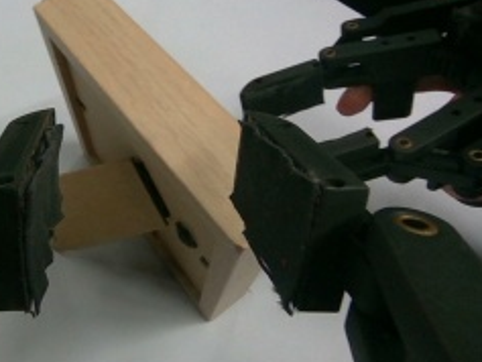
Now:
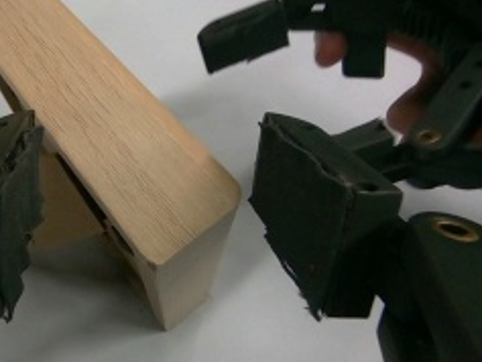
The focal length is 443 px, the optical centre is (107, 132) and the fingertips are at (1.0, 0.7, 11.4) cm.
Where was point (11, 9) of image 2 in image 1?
[103, 34]
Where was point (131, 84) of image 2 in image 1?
[210, 99]
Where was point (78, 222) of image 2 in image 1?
[141, 220]
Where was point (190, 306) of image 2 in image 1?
[232, 298]
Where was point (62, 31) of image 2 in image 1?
[148, 54]
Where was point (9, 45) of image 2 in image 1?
[104, 66]
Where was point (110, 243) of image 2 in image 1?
[159, 240]
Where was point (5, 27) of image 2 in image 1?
[99, 50]
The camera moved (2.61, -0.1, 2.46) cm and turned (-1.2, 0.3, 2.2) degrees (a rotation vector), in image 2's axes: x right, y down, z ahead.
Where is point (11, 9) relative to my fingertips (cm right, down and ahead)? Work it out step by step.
Same point in image 1: (103, 34)
Lens distortion: small
Corrected for the turn = (103, 34) rotated by (1.2, -0.3, -2.2) degrees = (97, 24)
Shift in x = 97 - 11 = 86 px
Pixels from centre = 97 - 107 = -10 px
Depth = (focal length * move right - pixels from centre * move ahead) / shift = (443 * 2.61 - (-10) * 2.46) / 86 = (1156.23 - (-24.6)) / 86 = 1180.83 / 86 = 13.7 cm
Right of the camera = (x - centre x) * depth / focal length = (11 - 107) * 13.7 / 443 = -3.0 cm
Down from the camera = (y - centre y) * depth / focal length = (9 - 132) * 13.7 / 443 = -3.8 cm
From the fingertips = (right, down, depth) - fingertips = (-3.0, -3.8, 13.7) - (1.0, 0.7, 11.4) = (-4.0, -4.5, 2.3) cm
If I closed now, would that point be between the fingertips? no
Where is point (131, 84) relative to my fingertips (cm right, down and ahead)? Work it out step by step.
Same point in image 1: (210, 99)
Lens distortion: small
Corrected for the turn = (210, 99) rotated by (1.2, -0.3, -2.2) degrees = (206, 86)
Shift in x = 206 - 131 = 75 px
Pixels from centre = 206 - 107 = 99 px
Depth = (focal length * move right - pixels from centre * move ahead) / shift = (443 * 2.61 - 99 * 2.46) / 75 = (1156.23 - 243.54) / 75 = 912.69 / 75 = 12.2 cm
Right of the camera = (x - centre x) * depth / focal length = (131 - 107) * 12.2 / 443 = 0.7 cm
Down from the camera = (y - centre y) * depth / focal length = (84 - 132) * 12.2 / 443 = -1.3 cm
From the fingertips = (right, down, depth) - fingertips = (0.7, -1.3, 12.2) - (1.0, 0.7, 11.4) = (-0.3, -2.0, 0.8) cm
If I closed now, would that point be between the fingertips? maybe
